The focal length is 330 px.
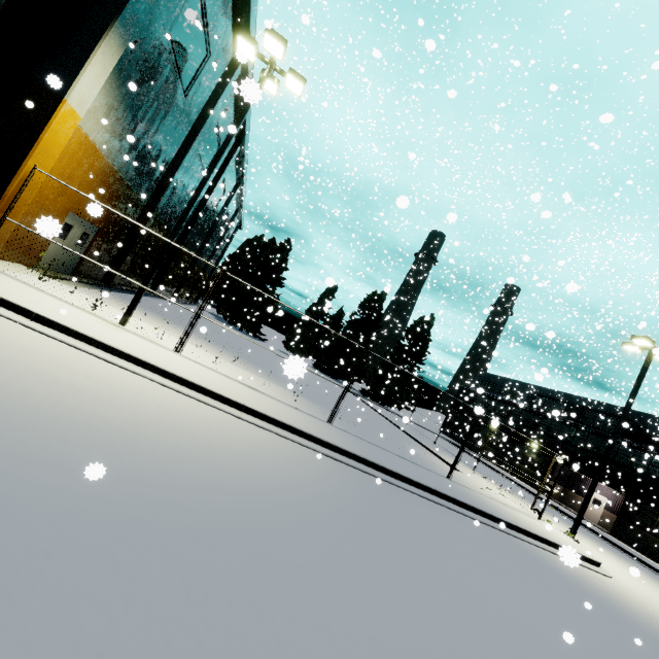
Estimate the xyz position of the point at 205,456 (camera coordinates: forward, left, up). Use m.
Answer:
(5.32, 2.00, -2.05)

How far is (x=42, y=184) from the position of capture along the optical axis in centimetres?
1051

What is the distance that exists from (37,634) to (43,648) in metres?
0.10

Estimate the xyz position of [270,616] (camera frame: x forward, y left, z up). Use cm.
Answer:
(301, 54, -262)

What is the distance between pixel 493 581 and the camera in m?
6.35

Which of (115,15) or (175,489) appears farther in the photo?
(115,15)

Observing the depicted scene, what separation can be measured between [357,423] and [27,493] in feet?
46.8

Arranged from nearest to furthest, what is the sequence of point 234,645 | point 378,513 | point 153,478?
point 234,645, point 153,478, point 378,513

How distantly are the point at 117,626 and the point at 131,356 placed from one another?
645 cm

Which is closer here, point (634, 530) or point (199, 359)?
point (199, 359)

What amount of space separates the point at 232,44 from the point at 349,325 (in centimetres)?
3158

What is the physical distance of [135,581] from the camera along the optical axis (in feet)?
8.79

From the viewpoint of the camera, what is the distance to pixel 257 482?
537 centimetres

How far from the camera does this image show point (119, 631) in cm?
226

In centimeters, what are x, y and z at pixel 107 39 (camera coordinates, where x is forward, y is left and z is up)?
(925, 623, 814)

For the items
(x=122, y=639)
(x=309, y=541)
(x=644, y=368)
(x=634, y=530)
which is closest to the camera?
(x=122, y=639)

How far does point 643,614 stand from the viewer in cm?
949

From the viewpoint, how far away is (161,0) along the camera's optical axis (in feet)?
36.9

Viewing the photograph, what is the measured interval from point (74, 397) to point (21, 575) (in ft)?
10.8

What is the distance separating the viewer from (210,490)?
448 cm

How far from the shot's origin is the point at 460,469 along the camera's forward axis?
1820 cm

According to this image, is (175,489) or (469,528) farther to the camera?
(469,528)

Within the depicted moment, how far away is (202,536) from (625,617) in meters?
11.3
